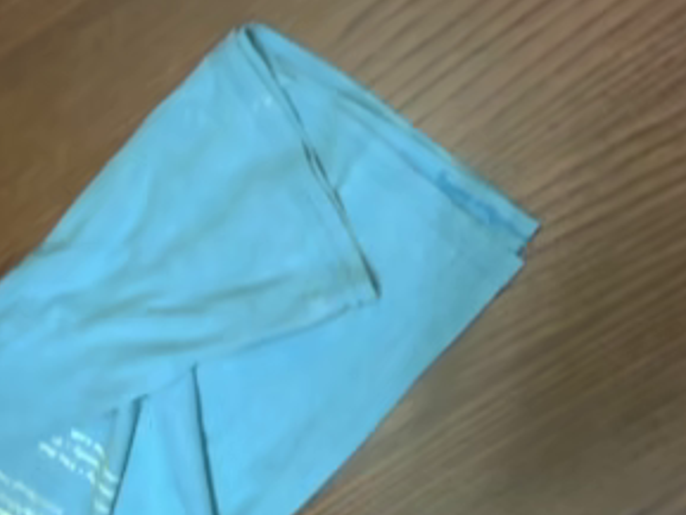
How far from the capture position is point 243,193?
40.5cm

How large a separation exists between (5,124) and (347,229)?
0.679 ft

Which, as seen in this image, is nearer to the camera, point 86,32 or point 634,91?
point 634,91

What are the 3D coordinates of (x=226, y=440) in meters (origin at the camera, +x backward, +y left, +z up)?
(-0.407, 0.063, -0.098)

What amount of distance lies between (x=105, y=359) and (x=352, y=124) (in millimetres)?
186

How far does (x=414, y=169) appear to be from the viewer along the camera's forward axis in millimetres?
392

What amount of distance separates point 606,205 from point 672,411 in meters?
0.103

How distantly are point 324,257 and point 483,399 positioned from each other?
0.107 metres

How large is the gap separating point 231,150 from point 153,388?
136mm

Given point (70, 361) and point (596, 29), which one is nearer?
point (596, 29)

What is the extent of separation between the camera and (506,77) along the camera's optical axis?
1.261 ft

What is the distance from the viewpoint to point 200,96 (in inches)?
16.13

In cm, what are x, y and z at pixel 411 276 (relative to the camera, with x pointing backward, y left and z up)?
(-38.9, -3.3, -1.0)

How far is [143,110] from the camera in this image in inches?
16.38

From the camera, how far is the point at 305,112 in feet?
1.316

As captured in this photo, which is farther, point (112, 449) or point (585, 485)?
point (112, 449)

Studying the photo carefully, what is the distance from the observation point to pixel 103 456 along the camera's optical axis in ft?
1.377

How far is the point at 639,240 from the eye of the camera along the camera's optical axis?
0.375 m

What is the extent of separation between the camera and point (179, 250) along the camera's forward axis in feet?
1.351

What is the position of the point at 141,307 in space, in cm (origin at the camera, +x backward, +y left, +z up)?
(-41.6, 11.1, -2.8)

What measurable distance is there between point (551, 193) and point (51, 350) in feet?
0.926
